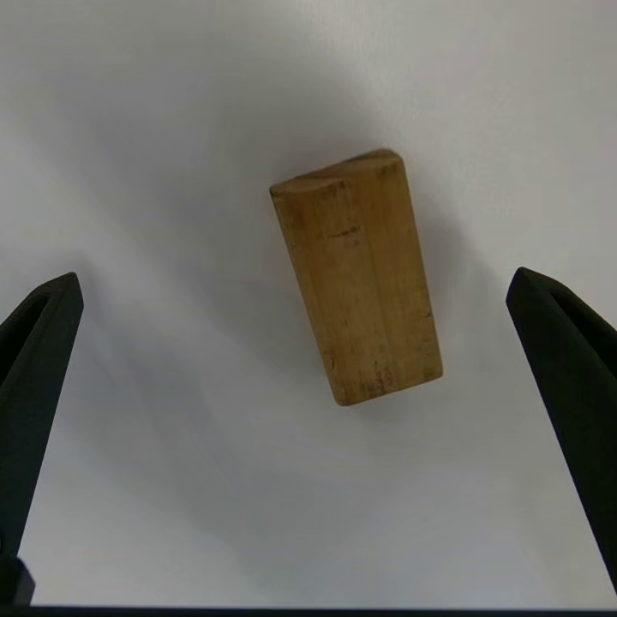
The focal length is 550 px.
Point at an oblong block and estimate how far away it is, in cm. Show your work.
Position in the image: (356, 273)
Edge pixels: (302, 297), (422, 260)
Apparent size = √((422 - 302)² + (297 - 260)²) = 126 px
Actual size ≈ 2.7 cm
Depth = focal length × actual size / apparent size = 550 × 2.7 / 126 = 11.8 cm
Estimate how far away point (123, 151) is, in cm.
12.8
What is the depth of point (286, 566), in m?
0.189
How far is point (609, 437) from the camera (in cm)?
8.7
